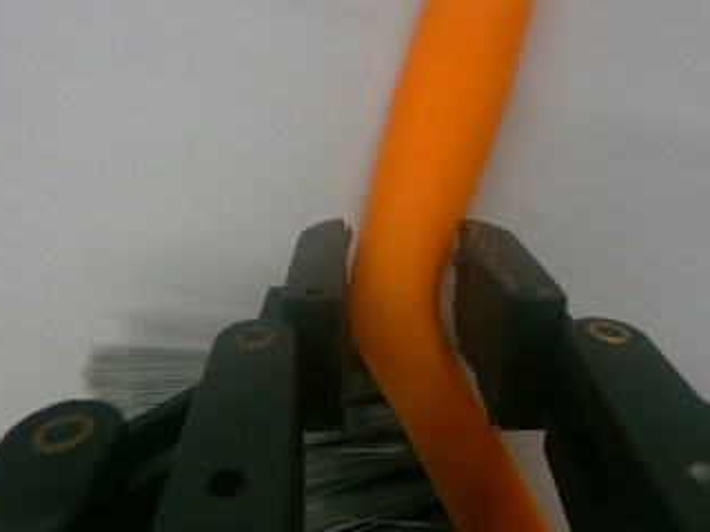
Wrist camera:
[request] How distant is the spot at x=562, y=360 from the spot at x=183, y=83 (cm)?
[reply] It comes to 11.0 centimeters.
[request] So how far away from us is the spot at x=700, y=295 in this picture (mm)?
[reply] Maybe 107 millimeters.
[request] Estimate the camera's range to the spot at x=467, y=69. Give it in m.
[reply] It's 0.102 meters away.
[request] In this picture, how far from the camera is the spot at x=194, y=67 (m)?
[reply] Somewhere near 0.124 meters.
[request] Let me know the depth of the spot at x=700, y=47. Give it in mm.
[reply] I'd estimate 113 millimeters.
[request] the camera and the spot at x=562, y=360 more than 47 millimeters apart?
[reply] yes
